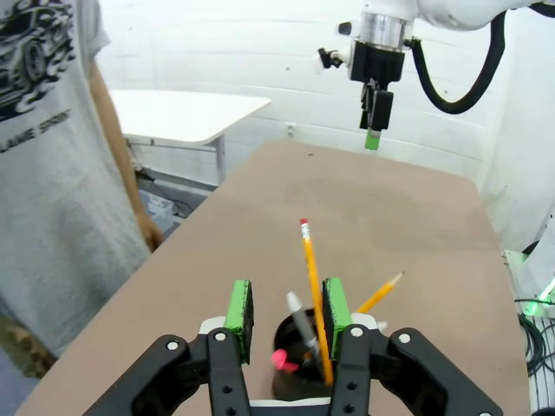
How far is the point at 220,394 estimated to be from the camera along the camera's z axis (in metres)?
0.075

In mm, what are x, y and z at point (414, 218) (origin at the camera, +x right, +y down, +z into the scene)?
(271, 13, 577)

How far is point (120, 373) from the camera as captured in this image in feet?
0.988

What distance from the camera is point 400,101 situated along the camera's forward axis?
1.481 m

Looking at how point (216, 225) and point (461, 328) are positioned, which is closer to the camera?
point (461, 328)

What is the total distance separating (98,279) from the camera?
451 mm

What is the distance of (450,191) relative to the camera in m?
0.670

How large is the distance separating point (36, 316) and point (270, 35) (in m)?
1.651

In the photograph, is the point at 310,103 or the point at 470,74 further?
the point at 310,103

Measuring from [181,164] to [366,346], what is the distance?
2.288 meters

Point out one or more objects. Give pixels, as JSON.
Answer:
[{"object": "holder", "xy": [285, 377]}, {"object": "yellow pencil", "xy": [311, 277]}]

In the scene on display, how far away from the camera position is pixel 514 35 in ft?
3.393

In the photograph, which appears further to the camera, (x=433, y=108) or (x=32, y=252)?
(x=433, y=108)

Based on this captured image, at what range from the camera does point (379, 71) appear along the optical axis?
42.8cm

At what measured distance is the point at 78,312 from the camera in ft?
1.422

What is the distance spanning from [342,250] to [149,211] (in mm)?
1625

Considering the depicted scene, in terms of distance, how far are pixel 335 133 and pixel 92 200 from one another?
4.864 feet

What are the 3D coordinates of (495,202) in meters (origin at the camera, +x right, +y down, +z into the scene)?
(1.275, -0.057, 1.524)
